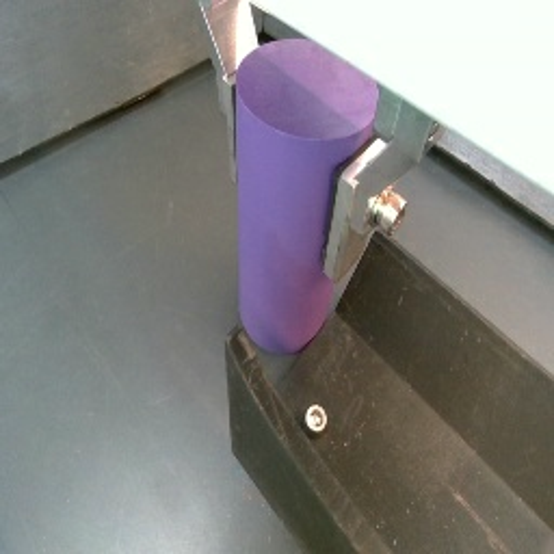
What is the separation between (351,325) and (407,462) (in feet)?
0.183

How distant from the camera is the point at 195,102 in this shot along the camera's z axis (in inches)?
11.12

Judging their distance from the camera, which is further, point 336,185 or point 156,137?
point 156,137

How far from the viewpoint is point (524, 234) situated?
9.24 inches

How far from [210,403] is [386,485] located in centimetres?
8.4

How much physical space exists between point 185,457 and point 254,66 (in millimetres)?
129

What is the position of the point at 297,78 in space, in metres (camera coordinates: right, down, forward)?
(0.010, -0.057, 0.129)

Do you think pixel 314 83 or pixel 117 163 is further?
pixel 117 163

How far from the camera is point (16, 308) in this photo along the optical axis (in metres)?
0.181

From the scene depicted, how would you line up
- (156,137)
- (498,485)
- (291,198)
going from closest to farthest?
(291,198)
(498,485)
(156,137)

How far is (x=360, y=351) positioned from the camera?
17.5 cm

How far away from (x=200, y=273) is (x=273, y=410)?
11.4cm

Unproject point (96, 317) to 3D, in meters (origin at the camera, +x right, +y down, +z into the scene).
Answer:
(-0.094, 0.015, 0.182)

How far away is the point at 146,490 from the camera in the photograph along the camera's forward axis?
0.145m

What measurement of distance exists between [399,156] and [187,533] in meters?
0.135

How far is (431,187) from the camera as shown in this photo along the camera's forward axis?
252 millimetres

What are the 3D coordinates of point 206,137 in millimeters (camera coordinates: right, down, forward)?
(-49, -82, 261)

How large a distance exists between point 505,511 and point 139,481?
0.517 feet

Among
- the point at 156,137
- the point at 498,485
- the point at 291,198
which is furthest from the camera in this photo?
the point at 156,137

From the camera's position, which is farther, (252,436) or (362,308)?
(362,308)

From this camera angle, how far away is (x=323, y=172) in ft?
0.388

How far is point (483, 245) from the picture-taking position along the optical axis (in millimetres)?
227

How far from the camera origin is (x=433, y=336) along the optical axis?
0.162 meters
